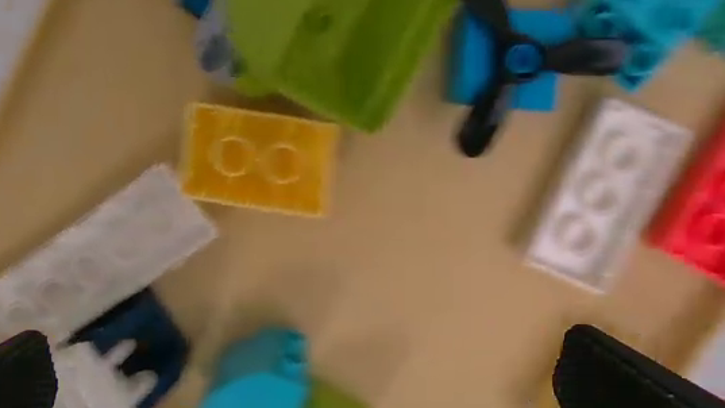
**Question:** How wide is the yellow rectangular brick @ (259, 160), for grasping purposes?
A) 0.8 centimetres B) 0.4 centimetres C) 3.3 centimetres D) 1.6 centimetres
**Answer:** C

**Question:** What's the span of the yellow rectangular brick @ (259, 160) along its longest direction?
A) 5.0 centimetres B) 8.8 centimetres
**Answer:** A

